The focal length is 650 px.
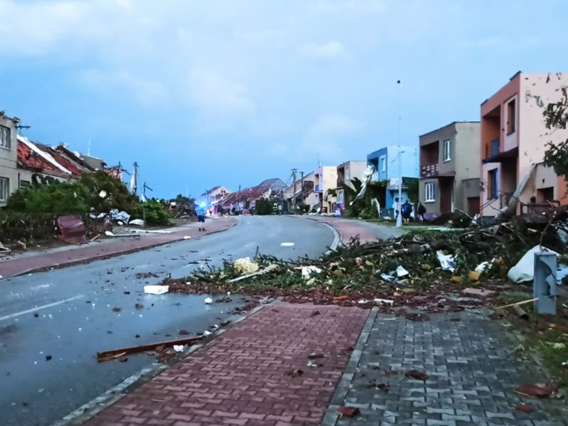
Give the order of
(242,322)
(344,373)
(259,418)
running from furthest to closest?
(242,322) > (344,373) > (259,418)

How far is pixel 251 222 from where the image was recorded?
2182 inches

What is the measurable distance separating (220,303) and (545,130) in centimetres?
2483

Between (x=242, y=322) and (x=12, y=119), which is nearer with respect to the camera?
(x=242, y=322)

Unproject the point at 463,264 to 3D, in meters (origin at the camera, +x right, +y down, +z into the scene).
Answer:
(3.95, 1.13, 14.60)

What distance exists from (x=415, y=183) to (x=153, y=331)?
51453 millimetres

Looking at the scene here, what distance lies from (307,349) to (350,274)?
6.92m

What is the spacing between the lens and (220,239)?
31.7 m

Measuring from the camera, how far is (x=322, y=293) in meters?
12.4

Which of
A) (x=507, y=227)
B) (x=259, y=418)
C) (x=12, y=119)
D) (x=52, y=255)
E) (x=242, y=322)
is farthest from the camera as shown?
(x=12, y=119)

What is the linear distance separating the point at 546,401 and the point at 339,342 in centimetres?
288

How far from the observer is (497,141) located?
37.2 m

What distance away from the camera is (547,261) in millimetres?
9312

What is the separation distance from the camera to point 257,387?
596cm

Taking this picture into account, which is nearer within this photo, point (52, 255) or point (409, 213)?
point (52, 255)

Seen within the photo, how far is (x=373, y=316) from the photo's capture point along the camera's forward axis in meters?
9.88

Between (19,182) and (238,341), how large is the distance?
1274 inches

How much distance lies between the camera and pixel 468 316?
10.1 metres

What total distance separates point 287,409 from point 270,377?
1.03 m

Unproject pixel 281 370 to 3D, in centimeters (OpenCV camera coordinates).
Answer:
(-3, 159, 659)

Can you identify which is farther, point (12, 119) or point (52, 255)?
point (12, 119)

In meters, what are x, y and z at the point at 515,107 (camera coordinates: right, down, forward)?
(11.32, -5.20, 32.68)

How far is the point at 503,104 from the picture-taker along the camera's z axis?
34626 millimetres
